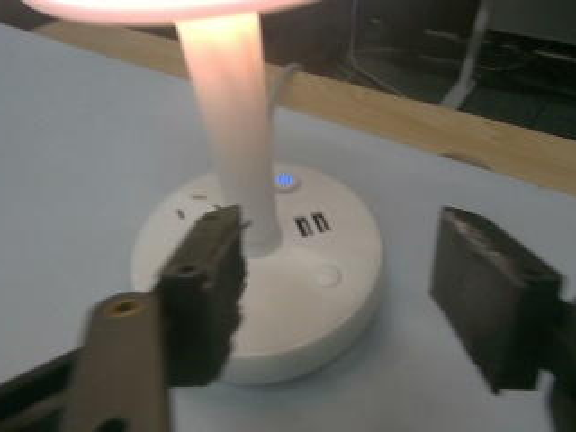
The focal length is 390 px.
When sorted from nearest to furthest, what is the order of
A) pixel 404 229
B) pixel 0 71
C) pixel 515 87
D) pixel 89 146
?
pixel 404 229 < pixel 89 146 < pixel 0 71 < pixel 515 87

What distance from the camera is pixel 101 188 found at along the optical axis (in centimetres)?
25.8

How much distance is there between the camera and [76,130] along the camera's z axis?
30.7 cm

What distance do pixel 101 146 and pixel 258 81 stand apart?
0.212 m

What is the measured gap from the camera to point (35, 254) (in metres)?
0.220

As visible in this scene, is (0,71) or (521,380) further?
(0,71)

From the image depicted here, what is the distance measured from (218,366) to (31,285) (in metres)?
0.174

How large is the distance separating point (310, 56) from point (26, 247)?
5.905 ft

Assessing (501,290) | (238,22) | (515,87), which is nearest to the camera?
(501,290)

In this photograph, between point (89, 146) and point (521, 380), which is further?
point (89, 146)

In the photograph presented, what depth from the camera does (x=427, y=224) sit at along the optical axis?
22.4 cm

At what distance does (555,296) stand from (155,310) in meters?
0.069

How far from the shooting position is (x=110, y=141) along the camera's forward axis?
11.62 inches

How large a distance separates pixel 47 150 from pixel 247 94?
0.236 metres

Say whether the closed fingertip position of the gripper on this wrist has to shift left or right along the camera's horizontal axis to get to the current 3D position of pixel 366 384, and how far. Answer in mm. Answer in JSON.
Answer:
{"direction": "right", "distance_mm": 20}

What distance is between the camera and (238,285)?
92 millimetres

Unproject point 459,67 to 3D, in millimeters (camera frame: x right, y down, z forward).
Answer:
(811, -700, 1809)

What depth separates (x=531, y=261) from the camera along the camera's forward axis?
0.232ft

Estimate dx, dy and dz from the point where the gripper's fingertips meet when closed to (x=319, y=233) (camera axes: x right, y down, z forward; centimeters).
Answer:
(0.3, 0.2, 7.0)

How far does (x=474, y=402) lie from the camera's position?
15.4 cm

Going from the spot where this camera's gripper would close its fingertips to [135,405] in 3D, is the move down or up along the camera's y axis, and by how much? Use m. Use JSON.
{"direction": "down", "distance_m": 0.017}

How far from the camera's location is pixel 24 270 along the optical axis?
21.2 centimetres

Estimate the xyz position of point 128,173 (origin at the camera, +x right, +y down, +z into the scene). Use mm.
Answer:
(-107, -29, 267)

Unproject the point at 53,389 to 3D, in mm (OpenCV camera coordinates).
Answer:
(-38, 28, 64)

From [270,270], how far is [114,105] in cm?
24.4

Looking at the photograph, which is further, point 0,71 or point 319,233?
point 0,71

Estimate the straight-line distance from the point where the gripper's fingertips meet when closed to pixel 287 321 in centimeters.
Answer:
5.4
